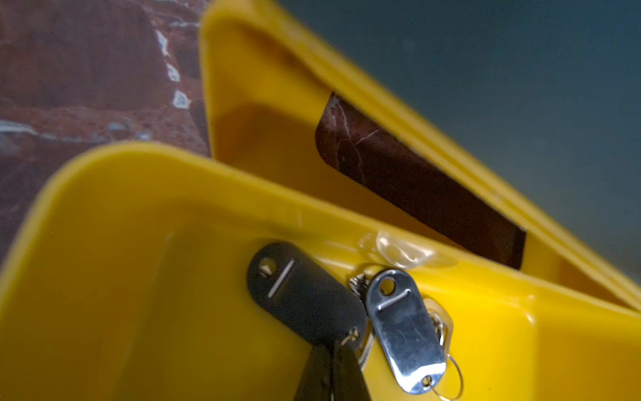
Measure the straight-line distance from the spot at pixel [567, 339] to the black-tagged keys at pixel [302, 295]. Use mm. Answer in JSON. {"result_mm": 131}
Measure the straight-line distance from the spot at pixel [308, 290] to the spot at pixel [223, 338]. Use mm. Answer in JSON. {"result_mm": 31}
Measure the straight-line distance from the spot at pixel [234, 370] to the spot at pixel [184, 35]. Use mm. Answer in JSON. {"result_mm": 112}
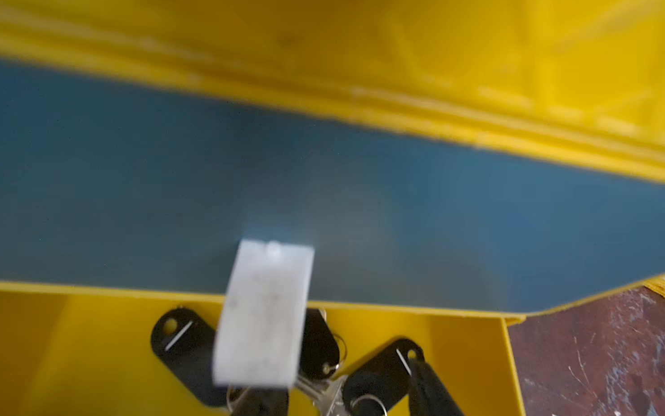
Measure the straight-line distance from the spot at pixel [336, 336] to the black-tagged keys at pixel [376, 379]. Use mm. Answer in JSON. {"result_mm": 28}
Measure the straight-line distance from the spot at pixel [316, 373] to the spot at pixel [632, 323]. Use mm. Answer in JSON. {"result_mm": 236}
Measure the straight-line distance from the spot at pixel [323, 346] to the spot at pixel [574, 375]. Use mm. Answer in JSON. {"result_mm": 163}
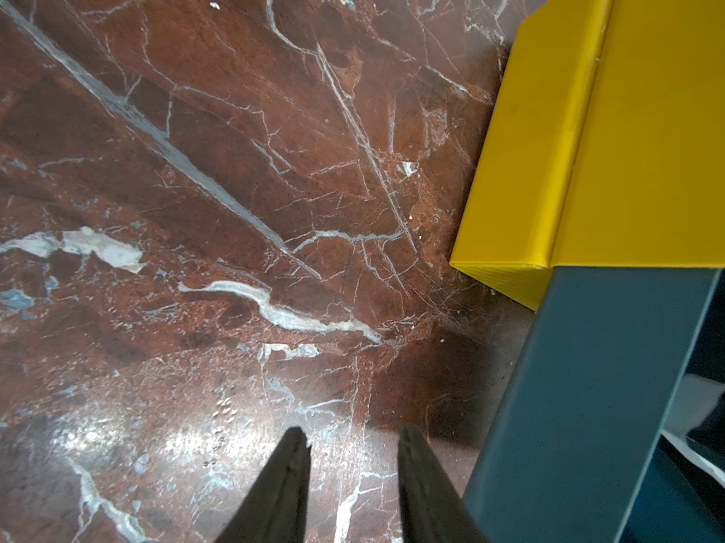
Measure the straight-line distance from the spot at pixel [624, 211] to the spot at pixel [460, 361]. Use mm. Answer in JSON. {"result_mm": 145}
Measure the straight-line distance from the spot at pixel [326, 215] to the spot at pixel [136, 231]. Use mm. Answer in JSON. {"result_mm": 100}
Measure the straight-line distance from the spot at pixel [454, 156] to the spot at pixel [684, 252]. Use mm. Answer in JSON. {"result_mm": 148}
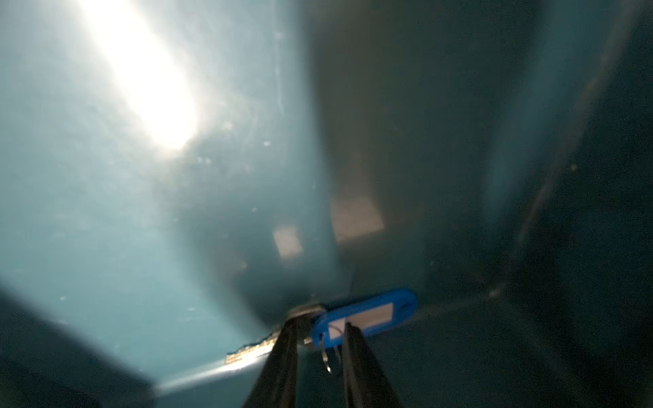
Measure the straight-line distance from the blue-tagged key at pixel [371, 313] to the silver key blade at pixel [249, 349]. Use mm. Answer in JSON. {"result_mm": 56}
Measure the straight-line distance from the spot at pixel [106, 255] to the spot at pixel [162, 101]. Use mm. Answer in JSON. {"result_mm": 45}
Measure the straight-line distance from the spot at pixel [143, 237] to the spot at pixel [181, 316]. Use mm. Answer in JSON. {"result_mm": 37}
